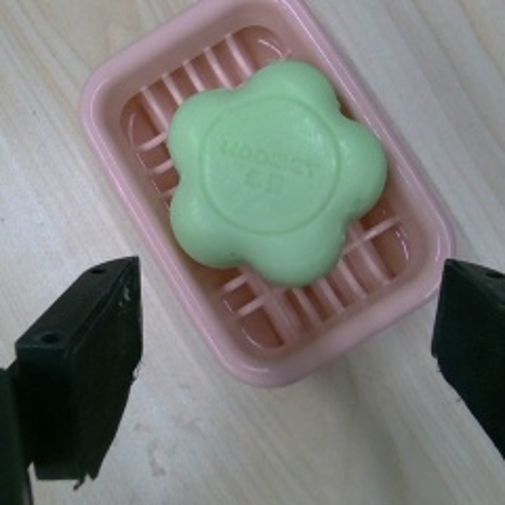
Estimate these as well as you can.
Operator: how far apart the green soap at [276, 175] and the pink soap dish at [417, 226]
(Unit: millimetres) Leave out the unit.
Robot: 51
Operator: Tell me the width of the green soap at [276, 175] in the real world. (Unit: millimetres) Leave out the unit.
Robot: 60
Operator: Let me know the depth of the pink soap dish at [417, 226]. (Unit: millimetres) Leave out the unit.
Robot: 144
